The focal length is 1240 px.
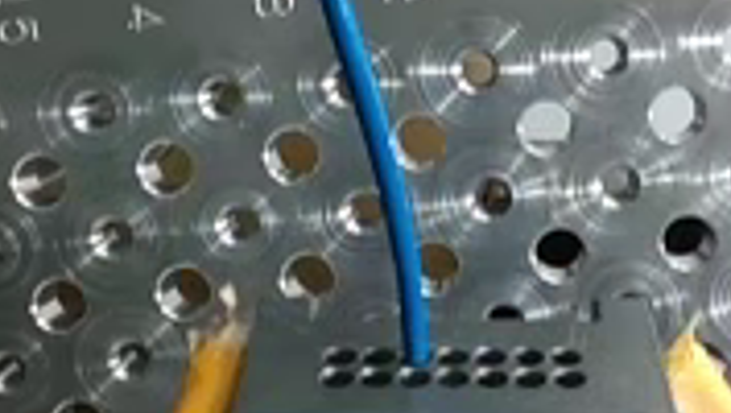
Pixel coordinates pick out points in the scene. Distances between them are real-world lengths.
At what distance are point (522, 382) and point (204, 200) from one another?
9.5cm

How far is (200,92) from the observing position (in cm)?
19.5

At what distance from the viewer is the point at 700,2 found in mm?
185

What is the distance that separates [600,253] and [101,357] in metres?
0.081

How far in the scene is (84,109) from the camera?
0.646ft

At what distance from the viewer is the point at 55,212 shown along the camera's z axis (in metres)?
0.200

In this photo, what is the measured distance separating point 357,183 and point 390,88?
16 millimetres

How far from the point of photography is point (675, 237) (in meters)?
0.192

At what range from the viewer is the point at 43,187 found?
20.0cm

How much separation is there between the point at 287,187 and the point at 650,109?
58mm

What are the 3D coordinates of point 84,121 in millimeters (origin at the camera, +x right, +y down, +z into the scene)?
(-44, -13, 197)

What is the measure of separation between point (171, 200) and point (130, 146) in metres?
0.011

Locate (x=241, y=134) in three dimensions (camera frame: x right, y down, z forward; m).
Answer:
(-0.019, -0.011, 0.195)

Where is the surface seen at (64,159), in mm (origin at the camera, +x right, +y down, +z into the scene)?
(-47, -7, 198)

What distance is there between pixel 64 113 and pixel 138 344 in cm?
3.9

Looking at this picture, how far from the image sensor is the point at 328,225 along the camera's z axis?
0.643ft

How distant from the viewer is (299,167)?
195mm

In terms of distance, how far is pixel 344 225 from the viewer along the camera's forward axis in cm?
19.6
